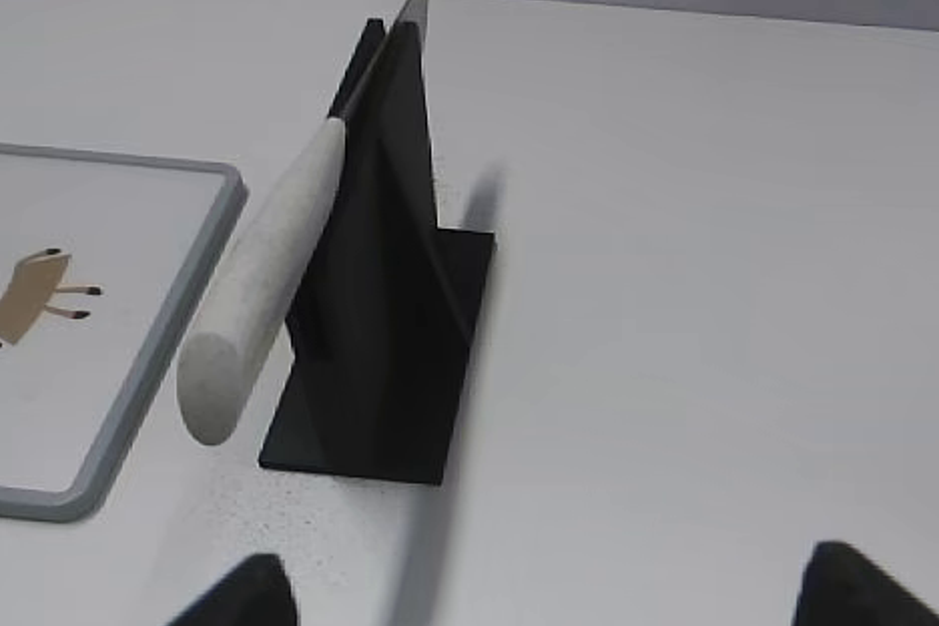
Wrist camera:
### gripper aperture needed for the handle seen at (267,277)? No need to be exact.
Measured across, the handle seen at (267,277) comes to 0.02 m.

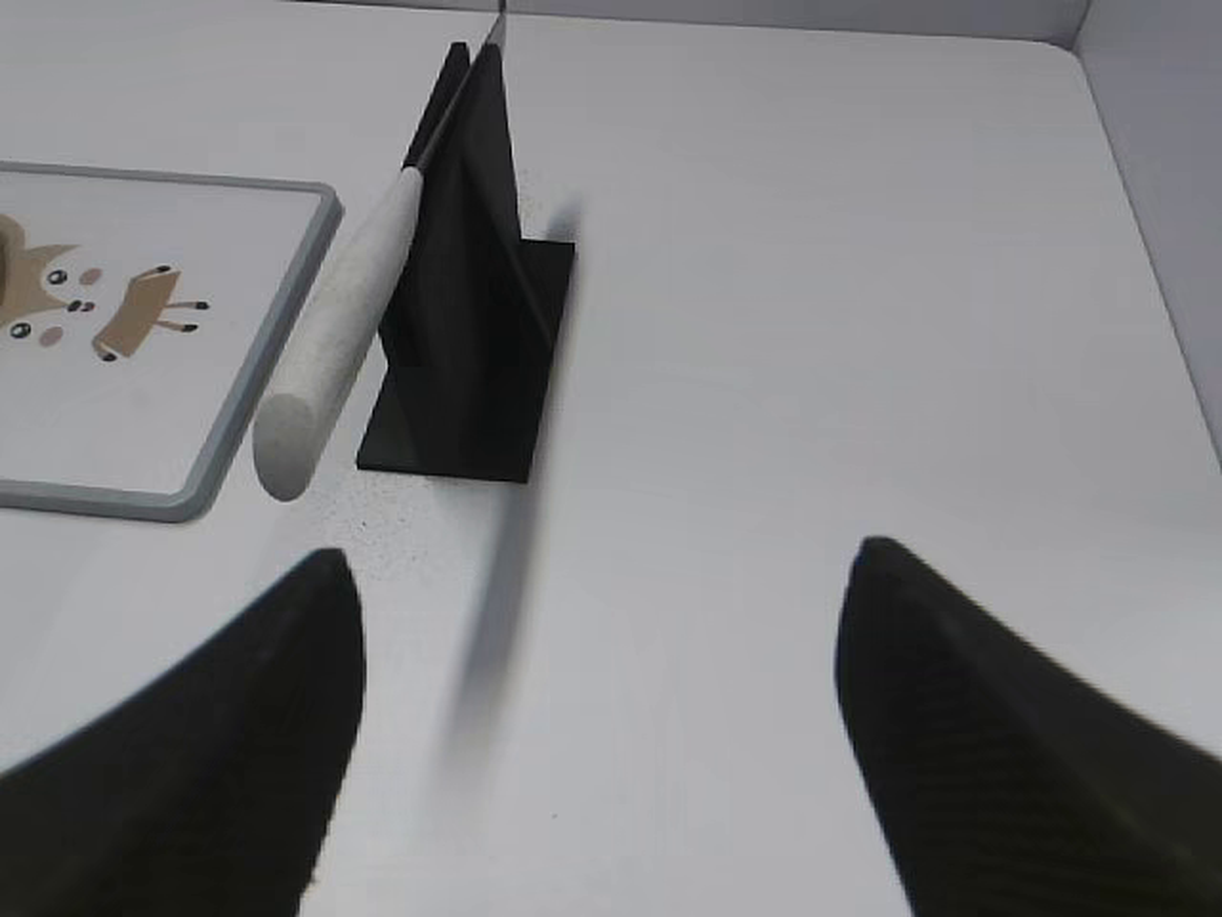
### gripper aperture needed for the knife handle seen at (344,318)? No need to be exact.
Measured across, the knife handle seen at (344,318) comes to 0.02 m.

